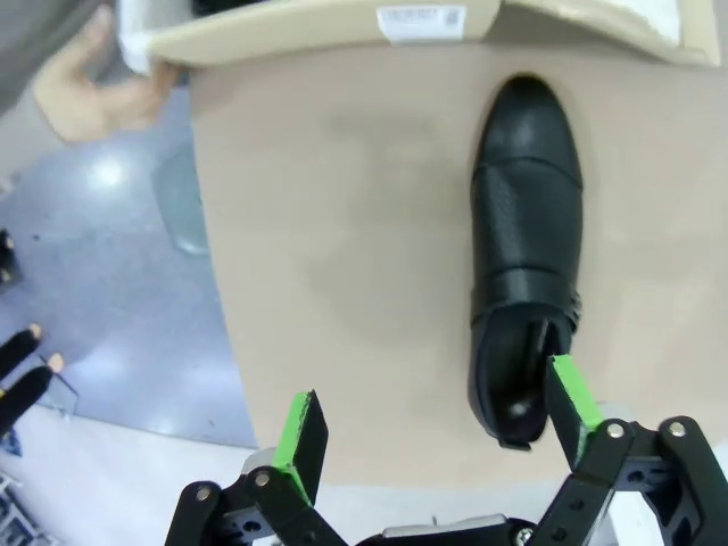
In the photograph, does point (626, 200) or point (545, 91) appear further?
point (626, 200)

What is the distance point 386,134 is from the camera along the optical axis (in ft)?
1.002

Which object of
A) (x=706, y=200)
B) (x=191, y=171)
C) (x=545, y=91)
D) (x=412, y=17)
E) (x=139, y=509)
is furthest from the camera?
(x=139, y=509)

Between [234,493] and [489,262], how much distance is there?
0.711 ft

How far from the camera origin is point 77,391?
1.785m

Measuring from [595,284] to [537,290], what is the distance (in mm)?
126

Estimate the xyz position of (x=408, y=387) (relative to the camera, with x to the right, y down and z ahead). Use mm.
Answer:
(41, 102, 381)

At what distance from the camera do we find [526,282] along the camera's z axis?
0.242 meters

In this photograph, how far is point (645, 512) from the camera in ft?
3.446

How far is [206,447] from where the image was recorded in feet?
5.685

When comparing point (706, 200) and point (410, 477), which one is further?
point (410, 477)

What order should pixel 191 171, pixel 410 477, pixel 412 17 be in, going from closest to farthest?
pixel 412 17
pixel 410 477
pixel 191 171

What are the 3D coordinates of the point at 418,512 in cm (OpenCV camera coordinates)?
(24.0, 107.4, 168.8)

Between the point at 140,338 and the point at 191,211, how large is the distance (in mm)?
978

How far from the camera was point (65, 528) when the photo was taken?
2625 millimetres

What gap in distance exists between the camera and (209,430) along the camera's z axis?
1683 mm

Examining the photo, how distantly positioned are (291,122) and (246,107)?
0.042 m

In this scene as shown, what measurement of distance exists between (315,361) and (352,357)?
36 mm

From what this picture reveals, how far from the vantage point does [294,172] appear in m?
0.325

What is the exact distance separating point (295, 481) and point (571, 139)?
0.280m

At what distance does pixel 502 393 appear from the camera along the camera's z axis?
27.4 centimetres

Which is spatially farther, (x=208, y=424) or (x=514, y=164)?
(x=208, y=424)

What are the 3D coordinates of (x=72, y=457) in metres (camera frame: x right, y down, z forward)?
(-1.951, 1.185, 2.062)
